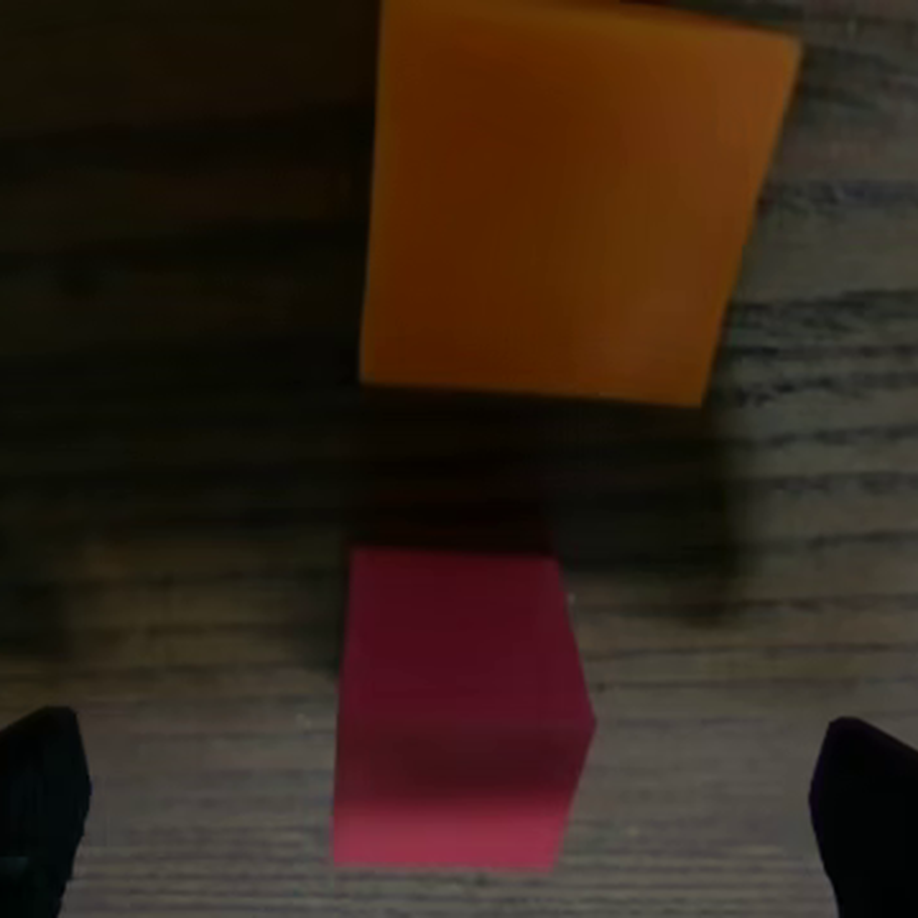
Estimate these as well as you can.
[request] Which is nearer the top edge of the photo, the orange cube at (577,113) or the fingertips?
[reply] the orange cube at (577,113)
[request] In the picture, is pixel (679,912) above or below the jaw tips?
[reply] below
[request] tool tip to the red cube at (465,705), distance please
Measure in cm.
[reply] 1.6 cm
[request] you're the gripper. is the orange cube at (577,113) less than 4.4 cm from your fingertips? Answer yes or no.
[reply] no
